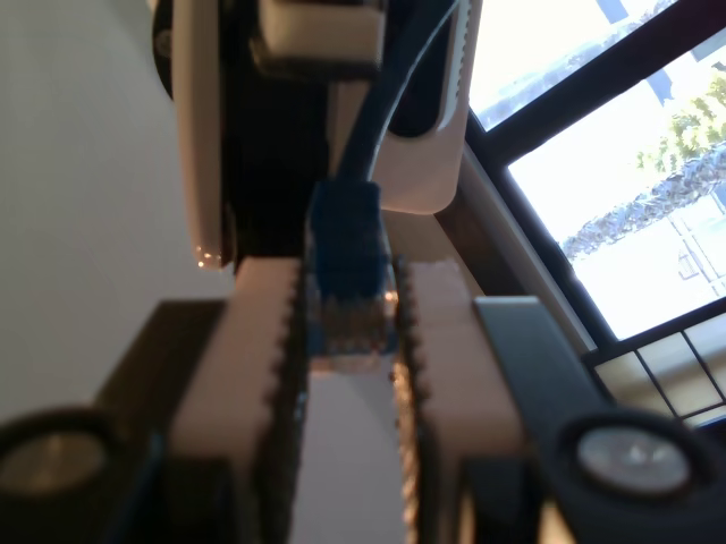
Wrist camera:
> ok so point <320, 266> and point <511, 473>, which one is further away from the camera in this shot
Point <320, 266>.
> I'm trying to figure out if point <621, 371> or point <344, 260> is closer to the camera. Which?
Point <344, 260>.
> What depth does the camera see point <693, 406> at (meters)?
2.32 m.
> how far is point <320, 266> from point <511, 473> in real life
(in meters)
0.06 m.
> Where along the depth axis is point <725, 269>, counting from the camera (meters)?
2.18 m.
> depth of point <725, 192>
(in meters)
2.11 m.
